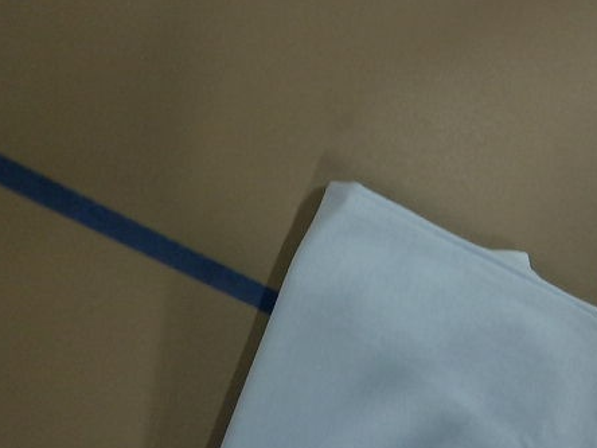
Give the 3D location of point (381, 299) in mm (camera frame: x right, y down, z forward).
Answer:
(37, 34, 280)

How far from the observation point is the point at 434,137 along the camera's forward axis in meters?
0.301

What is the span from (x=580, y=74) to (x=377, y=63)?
5.05 inches

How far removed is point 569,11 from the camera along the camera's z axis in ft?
1.117

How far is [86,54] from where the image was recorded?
0.819ft

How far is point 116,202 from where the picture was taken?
0.246 m

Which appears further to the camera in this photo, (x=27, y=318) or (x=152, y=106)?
(x=152, y=106)

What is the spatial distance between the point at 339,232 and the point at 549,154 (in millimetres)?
131

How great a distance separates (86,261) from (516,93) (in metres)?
0.226

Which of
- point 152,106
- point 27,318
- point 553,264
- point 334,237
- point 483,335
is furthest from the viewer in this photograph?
point 553,264

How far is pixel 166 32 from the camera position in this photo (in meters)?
0.261

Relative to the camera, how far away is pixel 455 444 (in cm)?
28.7

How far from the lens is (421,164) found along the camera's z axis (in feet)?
0.972

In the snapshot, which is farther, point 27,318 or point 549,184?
point 549,184

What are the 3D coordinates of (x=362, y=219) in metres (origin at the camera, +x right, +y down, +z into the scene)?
(0.029, -0.002, 0.281)

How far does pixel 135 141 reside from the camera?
251mm

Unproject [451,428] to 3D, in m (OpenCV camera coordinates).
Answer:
(0.070, 0.093, 0.287)

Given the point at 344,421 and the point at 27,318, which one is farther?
the point at 344,421

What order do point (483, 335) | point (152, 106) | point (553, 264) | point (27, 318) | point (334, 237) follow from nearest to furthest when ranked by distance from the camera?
point (27, 318)
point (152, 106)
point (334, 237)
point (483, 335)
point (553, 264)

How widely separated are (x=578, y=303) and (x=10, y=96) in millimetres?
280

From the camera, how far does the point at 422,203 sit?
11.59 inches

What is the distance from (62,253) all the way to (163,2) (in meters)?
0.111

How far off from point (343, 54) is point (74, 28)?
116 mm
